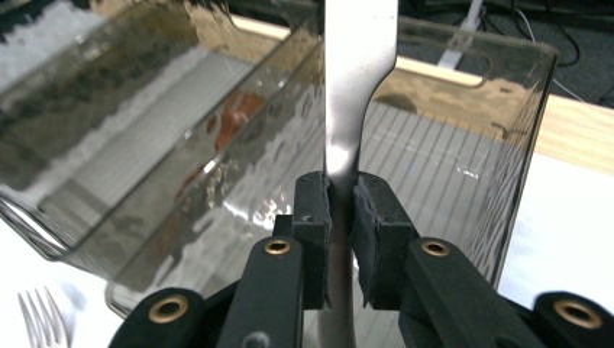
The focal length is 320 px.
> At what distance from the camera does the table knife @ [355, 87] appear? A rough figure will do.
85 mm or so.
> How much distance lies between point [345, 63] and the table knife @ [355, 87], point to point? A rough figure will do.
7 mm
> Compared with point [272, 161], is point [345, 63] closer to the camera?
Yes.
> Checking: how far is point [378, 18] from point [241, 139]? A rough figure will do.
Estimated: 136 mm.
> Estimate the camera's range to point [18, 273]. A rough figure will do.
The camera is 246 mm from point [18, 273].
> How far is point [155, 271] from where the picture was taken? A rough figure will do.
That's 175 mm.
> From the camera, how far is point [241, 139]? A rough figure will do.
203 mm or so.
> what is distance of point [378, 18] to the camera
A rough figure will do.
The camera is 82 mm from point [378, 18].
